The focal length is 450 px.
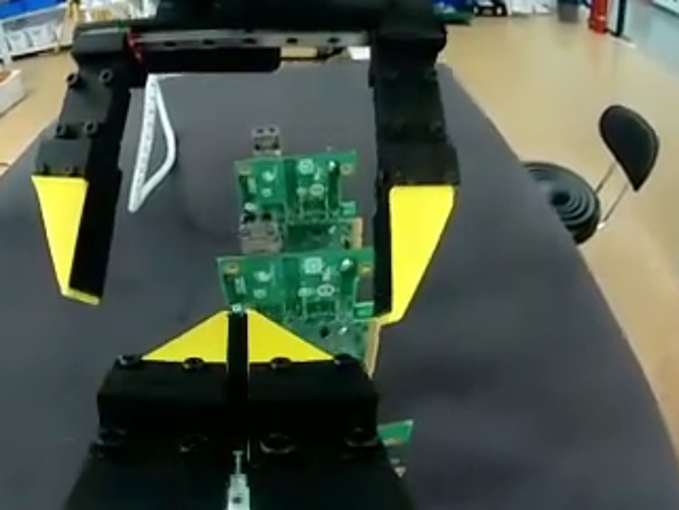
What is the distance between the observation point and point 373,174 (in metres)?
0.484

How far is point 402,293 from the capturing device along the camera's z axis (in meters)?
0.120

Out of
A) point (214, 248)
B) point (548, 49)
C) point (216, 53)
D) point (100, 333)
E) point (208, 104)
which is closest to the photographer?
point (216, 53)

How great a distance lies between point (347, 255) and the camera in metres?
0.181

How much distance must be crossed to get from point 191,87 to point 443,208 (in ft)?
2.215

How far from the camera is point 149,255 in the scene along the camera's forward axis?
1.274 feet

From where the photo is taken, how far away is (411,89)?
0.429 ft

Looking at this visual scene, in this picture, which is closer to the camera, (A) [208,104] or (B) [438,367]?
(B) [438,367]

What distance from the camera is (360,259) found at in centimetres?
18.3

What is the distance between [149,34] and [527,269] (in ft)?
1.132

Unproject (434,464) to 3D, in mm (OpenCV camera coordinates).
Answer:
(63, 132, 253)

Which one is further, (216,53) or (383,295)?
(216,53)

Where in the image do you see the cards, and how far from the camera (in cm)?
(295,284), 18.8 cm

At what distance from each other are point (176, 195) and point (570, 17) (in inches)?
175.71

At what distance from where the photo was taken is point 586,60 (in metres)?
2.751

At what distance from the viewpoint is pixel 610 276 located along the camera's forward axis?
52.38 inches

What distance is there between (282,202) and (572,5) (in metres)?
4.529

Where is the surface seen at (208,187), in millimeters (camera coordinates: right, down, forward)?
(-142, -72, 468)
